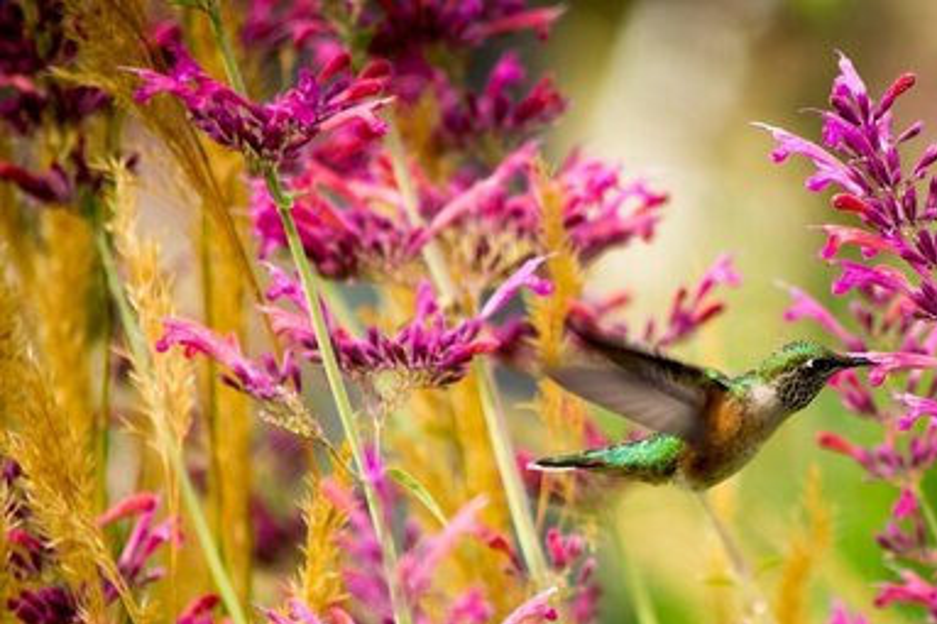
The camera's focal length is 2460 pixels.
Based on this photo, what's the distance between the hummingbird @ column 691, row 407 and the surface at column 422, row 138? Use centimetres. 12.3 cm
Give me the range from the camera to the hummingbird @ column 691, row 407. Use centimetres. 60.2 cm
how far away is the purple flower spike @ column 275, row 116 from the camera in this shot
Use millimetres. 536 mm
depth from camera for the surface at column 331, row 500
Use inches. 21.5 in
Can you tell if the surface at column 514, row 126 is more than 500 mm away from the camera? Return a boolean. True
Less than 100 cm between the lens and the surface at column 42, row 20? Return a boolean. True
